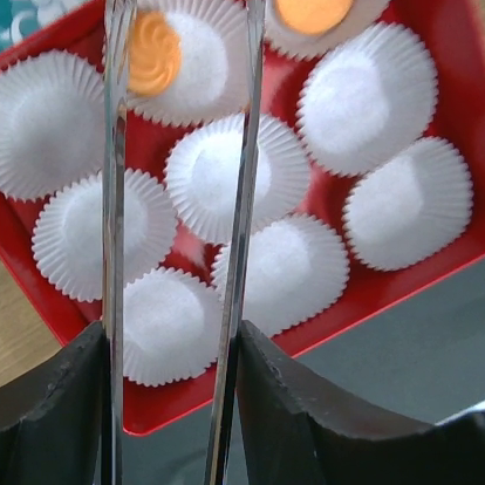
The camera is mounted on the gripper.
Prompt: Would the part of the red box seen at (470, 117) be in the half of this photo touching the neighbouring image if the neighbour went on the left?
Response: no

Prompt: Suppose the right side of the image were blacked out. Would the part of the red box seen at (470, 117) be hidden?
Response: yes

